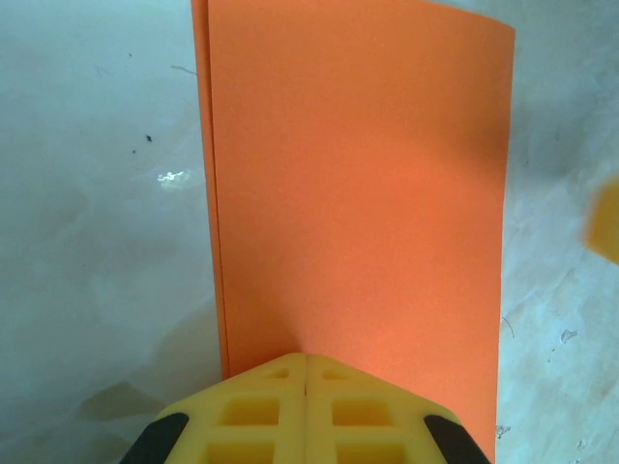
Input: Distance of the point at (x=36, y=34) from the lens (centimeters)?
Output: 5.8 cm from the camera.
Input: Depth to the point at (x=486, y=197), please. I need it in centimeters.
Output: 12.1 cm or so.
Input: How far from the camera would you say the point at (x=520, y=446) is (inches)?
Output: Estimated at 6.3 in.
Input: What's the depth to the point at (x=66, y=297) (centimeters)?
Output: It's 6.6 cm away.
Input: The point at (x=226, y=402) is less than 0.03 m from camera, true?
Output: no
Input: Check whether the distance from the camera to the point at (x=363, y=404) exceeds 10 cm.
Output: no
